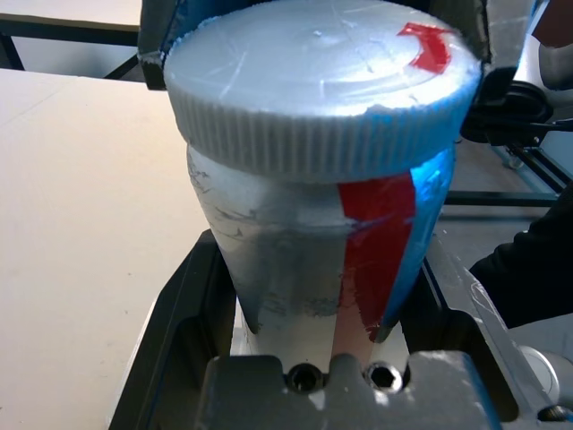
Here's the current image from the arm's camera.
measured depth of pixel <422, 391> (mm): 54
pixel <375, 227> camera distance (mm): 64
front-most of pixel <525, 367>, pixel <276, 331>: pixel <525, 367>
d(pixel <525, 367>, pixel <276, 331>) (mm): 52
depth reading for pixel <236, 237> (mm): 71
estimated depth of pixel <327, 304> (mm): 78
